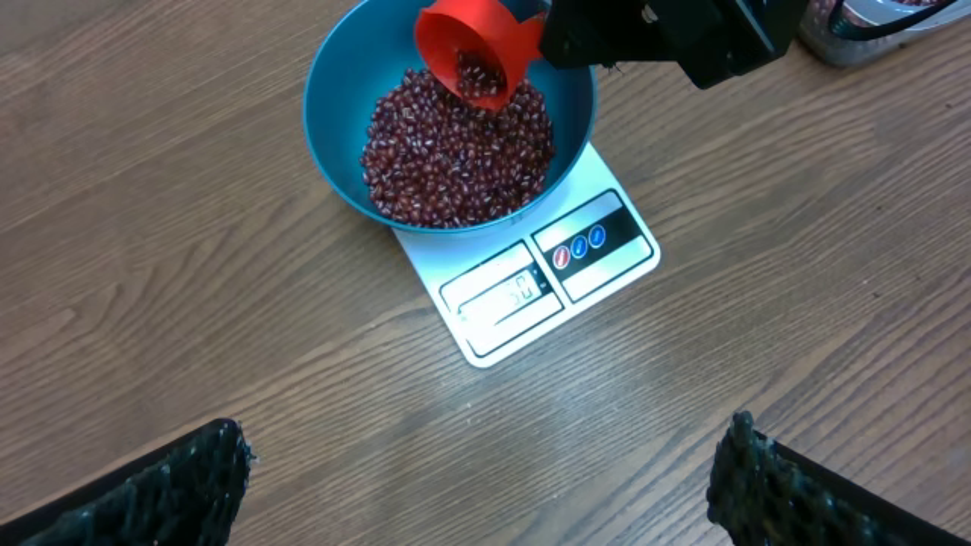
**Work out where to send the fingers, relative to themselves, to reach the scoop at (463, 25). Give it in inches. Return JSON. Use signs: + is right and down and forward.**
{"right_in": -0.5, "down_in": -3.0, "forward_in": 8.8}

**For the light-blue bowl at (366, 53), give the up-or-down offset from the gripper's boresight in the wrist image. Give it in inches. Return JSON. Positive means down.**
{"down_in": -2.4}

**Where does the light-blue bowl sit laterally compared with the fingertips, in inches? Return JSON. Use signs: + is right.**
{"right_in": -3.1}

